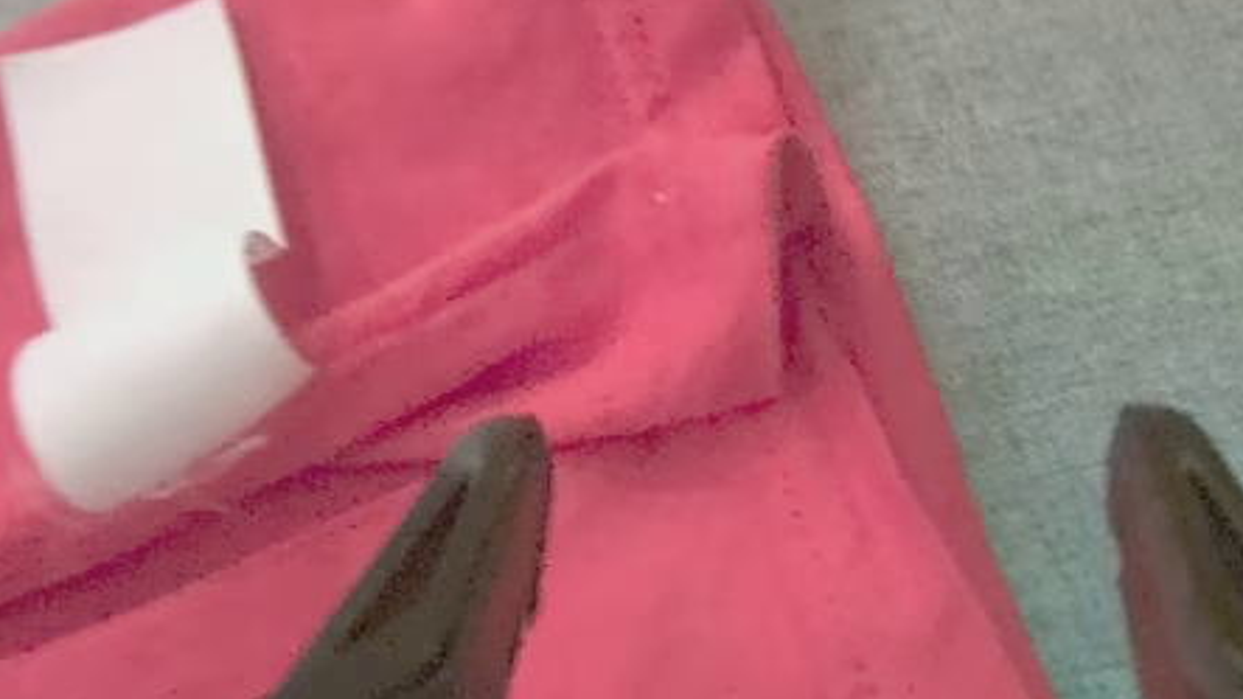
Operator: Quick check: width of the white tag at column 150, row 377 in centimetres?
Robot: Roughly 2.7 cm
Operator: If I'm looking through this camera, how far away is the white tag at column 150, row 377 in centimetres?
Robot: Roughly 12.8 cm
